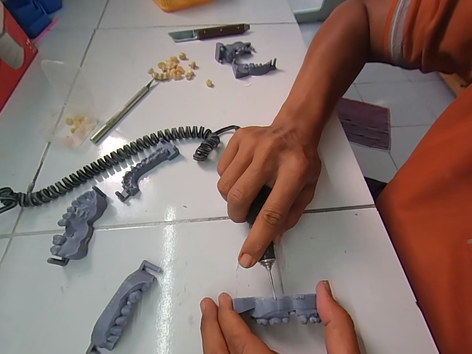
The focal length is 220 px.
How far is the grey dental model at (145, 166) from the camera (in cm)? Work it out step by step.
Edge pixels: (116, 196), (173, 144)
Real span ~ 9.3 cm
Span in pixels = sqrt((173 - 116)**2 + (196 - 144)**2) = 77 px
Distance = focal length * real span / span in pixels = 220 * 9.3 / 77 = 26.6 cm
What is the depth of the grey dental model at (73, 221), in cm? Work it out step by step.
Edge pixels: (94, 186), (60, 265)
Real span ~ 9.1 cm
Span in pixels = sqrt((94 - 60)**2 + (265 - 186)**2) = 86 px
Distance = focal length * real span / span in pixels = 220 * 9.1 / 86 = 23.3 cm
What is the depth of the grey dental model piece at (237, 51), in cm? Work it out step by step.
Edge pixels: (215, 53), (255, 51)
Real span ~ 7.2 cm
Span in pixels = sqrt((255 - 215)**2 + (53 - 51)**2) = 40 px
Distance = focal length * real span / span in pixels = 220 * 7.2 / 40 = 39.6 cm
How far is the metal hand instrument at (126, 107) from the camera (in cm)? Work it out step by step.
Edge pixels: (91, 141), (154, 79)
Real span ~ 12.9 cm
Span in pixels = sqrt((154 - 91)**2 + (141 - 79)**2) = 88 px
Distance = focal length * real span / span in pixels = 220 * 12.9 / 88 = 32.2 cm
